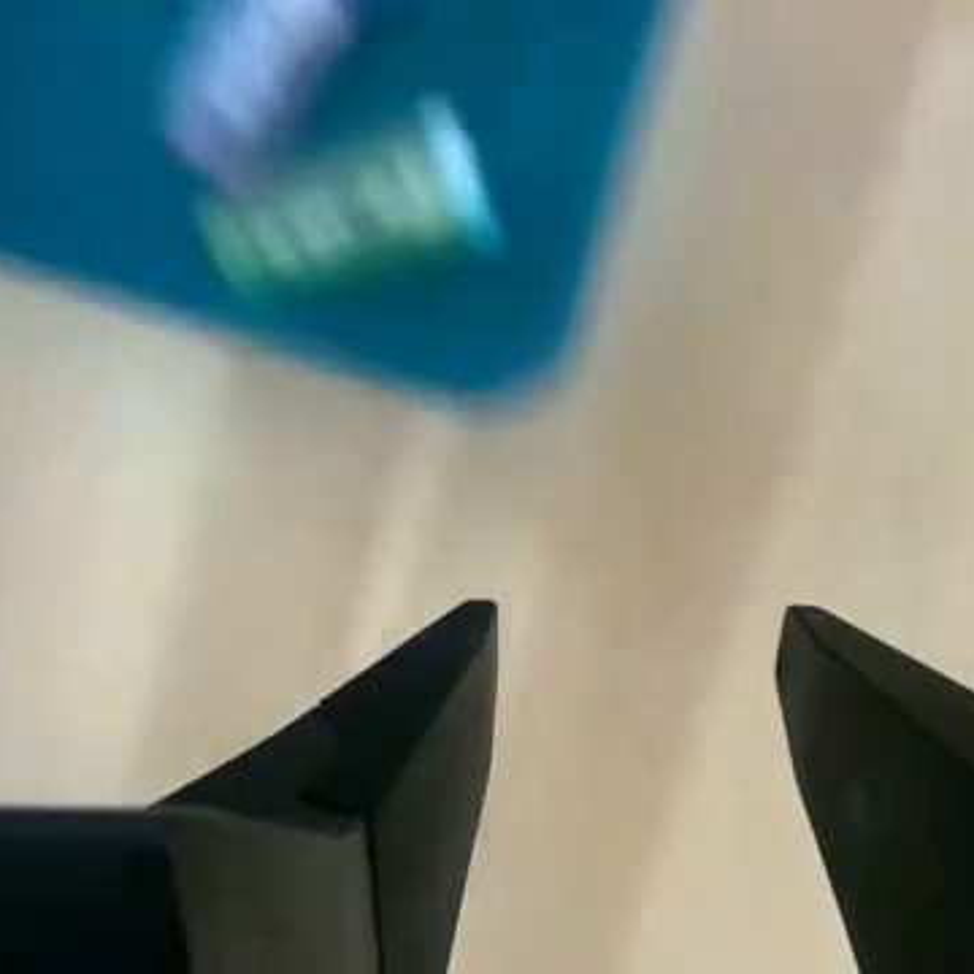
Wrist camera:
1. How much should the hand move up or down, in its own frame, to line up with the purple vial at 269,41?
8.6 centimeters up
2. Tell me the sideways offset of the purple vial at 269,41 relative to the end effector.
7.8 centimeters left
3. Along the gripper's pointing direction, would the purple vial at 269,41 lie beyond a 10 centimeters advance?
yes
